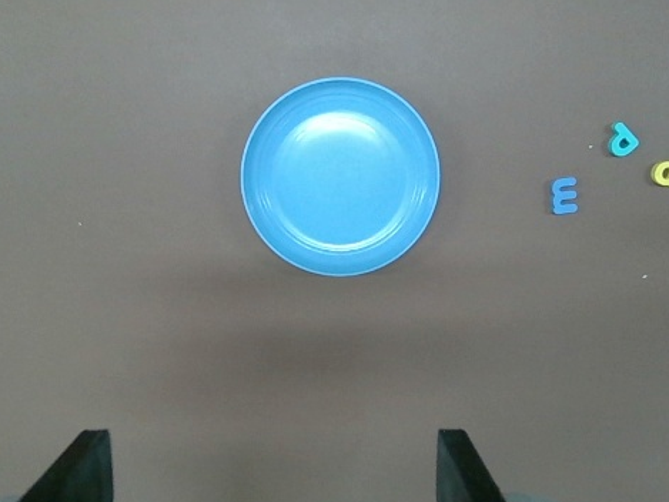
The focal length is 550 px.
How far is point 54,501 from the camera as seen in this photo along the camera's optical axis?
11.6 cm

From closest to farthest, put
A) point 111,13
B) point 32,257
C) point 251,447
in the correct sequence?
1. point 111,13
2. point 32,257
3. point 251,447

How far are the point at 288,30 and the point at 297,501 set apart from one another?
521 mm

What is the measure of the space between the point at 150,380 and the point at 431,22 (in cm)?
48.5

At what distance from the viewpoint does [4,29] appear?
0.540 m

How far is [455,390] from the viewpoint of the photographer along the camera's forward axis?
620mm

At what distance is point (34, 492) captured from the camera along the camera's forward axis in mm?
116

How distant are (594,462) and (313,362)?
1.104ft

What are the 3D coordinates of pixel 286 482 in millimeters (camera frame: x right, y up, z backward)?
(-57, -267, -643)

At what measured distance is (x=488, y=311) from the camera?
0.602 meters

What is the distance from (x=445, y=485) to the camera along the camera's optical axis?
5.87 inches

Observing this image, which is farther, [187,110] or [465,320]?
[465,320]

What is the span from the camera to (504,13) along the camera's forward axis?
0.540 meters

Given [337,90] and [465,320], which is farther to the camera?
[465,320]

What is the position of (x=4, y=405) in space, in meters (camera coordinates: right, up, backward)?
(-0.381, -0.179, -0.624)

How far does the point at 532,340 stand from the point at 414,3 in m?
0.372

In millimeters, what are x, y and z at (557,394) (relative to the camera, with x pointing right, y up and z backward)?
(244, -157, -621)

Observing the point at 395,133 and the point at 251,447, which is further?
the point at 251,447

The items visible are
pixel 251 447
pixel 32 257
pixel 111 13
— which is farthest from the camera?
pixel 251 447

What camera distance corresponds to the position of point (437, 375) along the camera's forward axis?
61.6 centimetres

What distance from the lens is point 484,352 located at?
61.1 centimetres

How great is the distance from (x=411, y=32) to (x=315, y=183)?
17.7 centimetres

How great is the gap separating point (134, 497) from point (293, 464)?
19.3cm
